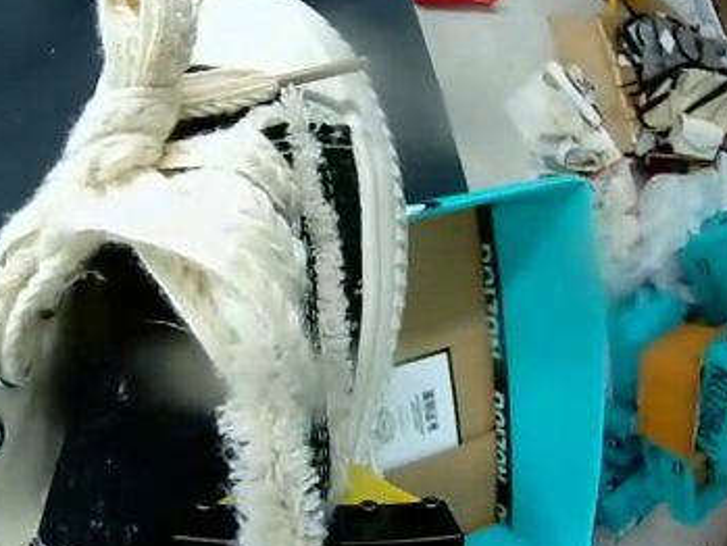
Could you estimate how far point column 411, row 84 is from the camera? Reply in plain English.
Point column 411, row 84 sits 40.9 centimetres from the camera.

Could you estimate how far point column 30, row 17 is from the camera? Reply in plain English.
Point column 30, row 17 sits 30.1 centimetres from the camera.

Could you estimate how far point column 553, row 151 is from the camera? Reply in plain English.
Point column 553, row 151 sits 127.2 centimetres from the camera.

